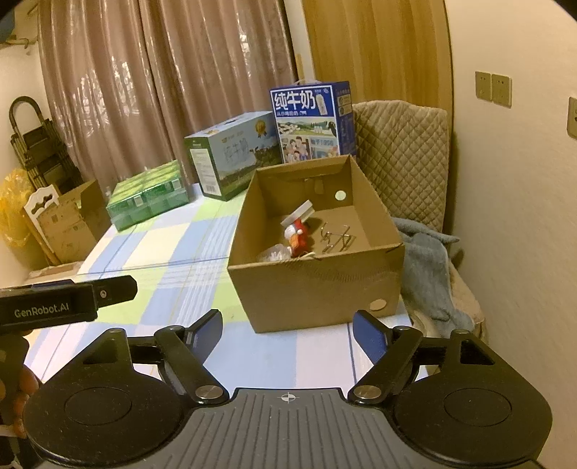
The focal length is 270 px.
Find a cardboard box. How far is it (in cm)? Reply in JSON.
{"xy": [317, 289], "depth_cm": 33.2}
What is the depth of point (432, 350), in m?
0.08
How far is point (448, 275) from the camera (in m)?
0.74
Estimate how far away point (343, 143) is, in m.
0.70
